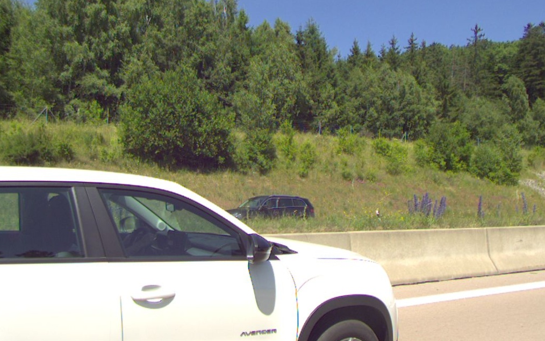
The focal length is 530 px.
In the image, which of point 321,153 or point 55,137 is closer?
point 55,137

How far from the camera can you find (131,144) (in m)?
37.1

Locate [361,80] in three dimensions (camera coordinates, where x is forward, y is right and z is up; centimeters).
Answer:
(7052, 1128, 1114)

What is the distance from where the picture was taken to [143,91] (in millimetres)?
37321

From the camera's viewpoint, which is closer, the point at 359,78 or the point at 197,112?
the point at 197,112

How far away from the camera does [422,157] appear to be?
59.9m

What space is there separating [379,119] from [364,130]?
392 centimetres

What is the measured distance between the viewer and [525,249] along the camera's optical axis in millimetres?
11092

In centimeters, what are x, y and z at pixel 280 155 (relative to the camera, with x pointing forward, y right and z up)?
(4530, 58, 121)

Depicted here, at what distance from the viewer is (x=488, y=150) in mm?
60754

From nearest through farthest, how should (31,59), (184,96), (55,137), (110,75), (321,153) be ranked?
(55,137) < (184,96) < (31,59) < (110,75) < (321,153)

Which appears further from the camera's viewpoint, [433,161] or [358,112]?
[358,112]

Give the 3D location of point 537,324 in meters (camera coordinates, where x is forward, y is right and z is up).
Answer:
(6.22, 2.89, -1.64)

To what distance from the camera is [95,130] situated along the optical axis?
126 feet

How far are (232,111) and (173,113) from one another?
9.48 meters

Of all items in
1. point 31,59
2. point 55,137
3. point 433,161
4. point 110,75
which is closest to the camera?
point 55,137

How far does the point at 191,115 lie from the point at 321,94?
28935mm

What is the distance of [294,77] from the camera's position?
59834 millimetres

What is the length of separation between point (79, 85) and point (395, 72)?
44.6 meters

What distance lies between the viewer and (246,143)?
4254cm

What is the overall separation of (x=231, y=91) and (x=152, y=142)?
58.8 ft

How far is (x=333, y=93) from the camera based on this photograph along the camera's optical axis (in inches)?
2628

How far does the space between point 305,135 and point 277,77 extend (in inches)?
312
